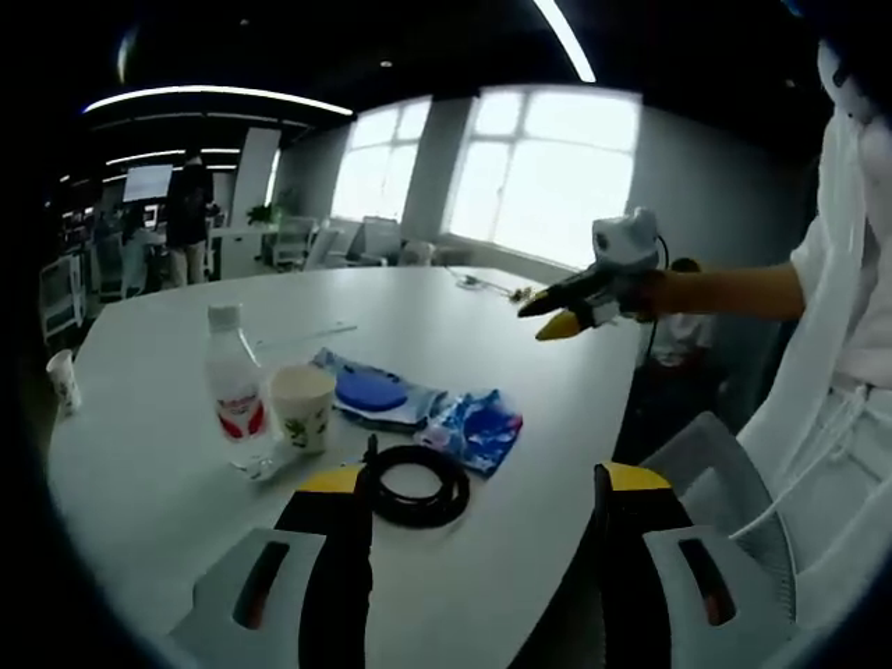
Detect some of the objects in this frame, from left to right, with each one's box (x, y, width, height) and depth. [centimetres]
clear plastic bottle: [205, 304, 67, 174], 17.2 cm
green potted plant: [247, 205, 28, 19], 251.5 cm
paper cup: [270, 365, 66, 88], 24.2 cm
gray mesh chair: [272, 216, 46, 52], 264.4 cm
gray mesh chair: [301, 227, 40, 43], 163.3 cm
blue plastic package: [312, 348, 135, 87], 38.5 cm
black cable coil: [358, 435, 112, 93], 26.4 cm
gray mesh chair: [360, 216, 41, 50], 232.4 cm
blue plastic package: [414, 390, 109, 87], 37.6 cm

